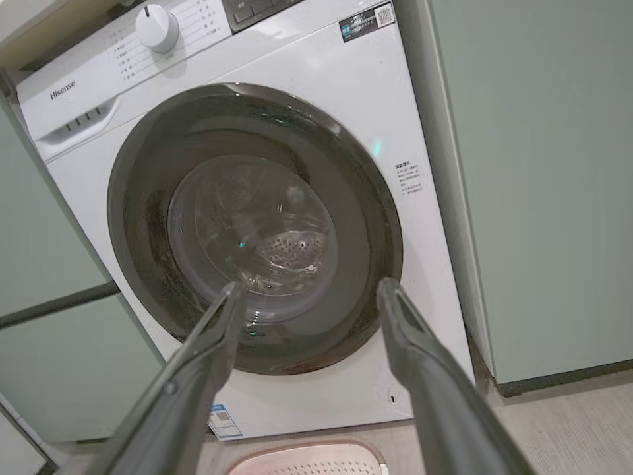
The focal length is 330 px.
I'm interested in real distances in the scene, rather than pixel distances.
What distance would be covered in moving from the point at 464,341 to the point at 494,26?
0.473 meters

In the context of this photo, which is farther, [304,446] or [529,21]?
[304,446]

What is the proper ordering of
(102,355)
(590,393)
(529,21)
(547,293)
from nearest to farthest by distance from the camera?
(529,21) < (547,293) < (590,393) < (102,355)

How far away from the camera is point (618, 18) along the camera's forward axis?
1.231 ft

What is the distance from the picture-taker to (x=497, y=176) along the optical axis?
1.500ft

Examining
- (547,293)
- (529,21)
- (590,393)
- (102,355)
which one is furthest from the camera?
(102,355)

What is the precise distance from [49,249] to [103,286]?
120 millimetres

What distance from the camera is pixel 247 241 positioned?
56.6cm

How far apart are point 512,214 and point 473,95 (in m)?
0.180

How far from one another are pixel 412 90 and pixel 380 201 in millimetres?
151

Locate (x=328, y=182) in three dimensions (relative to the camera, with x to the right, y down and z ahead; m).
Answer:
(0.017, -0.077, 0.454)

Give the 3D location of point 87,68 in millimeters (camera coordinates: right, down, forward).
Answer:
(-350, -259, 472)

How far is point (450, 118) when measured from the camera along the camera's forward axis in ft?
1.429

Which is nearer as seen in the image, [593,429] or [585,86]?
[585,86]

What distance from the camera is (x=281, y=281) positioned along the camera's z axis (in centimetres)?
58.5

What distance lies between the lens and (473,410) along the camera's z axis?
65 mm

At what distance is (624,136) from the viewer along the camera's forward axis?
16.65 inches

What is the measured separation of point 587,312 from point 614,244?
0.122m

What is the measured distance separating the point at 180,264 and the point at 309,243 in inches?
9.59

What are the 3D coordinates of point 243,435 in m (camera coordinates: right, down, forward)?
(-0.169, 0.460, 0.737)

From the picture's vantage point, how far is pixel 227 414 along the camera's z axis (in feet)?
2.342

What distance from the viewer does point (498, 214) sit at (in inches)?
18.82

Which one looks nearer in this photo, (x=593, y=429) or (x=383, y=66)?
(x=383, y=66)
